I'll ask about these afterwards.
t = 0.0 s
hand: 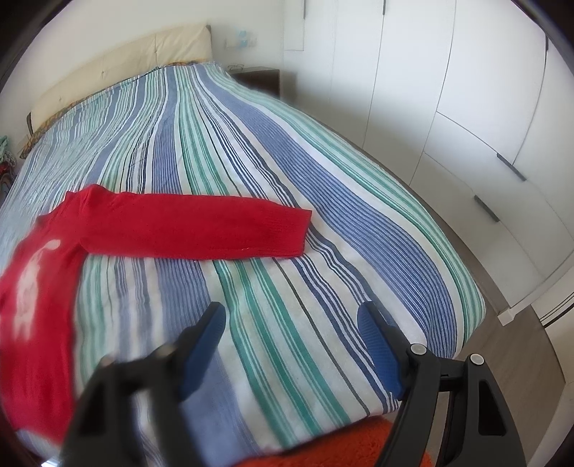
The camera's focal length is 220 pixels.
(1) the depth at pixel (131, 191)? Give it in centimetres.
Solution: 31 centimetres.
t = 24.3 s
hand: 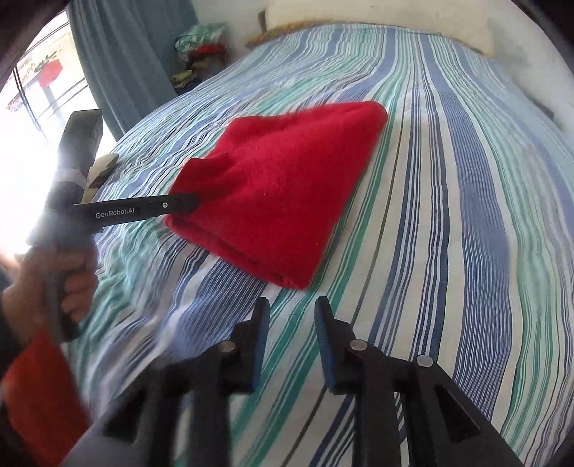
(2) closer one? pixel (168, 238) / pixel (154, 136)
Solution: Pixel (168, 238).
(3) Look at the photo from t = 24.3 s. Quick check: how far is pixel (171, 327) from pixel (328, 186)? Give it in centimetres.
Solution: 17 centimetres.
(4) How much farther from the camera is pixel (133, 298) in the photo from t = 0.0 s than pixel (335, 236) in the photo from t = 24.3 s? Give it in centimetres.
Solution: 3 centimetres.
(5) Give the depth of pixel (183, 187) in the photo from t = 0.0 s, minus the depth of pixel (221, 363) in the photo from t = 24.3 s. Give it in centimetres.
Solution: 24 centimetres.
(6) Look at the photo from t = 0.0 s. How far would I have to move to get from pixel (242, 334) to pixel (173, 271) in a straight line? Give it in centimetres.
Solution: 11 centimetres.
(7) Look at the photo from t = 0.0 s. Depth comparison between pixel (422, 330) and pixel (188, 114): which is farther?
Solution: Pixel (188, 114).
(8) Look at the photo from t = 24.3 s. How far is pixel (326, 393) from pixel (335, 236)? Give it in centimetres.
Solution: 11 centimetres.
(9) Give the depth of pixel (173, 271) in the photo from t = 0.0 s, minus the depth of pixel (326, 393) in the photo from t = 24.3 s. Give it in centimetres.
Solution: 11 centimetres.
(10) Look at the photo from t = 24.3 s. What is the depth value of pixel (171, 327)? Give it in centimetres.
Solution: 15 centimetres.
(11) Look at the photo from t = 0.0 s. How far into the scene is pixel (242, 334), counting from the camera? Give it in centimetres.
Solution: 16 centimetres.
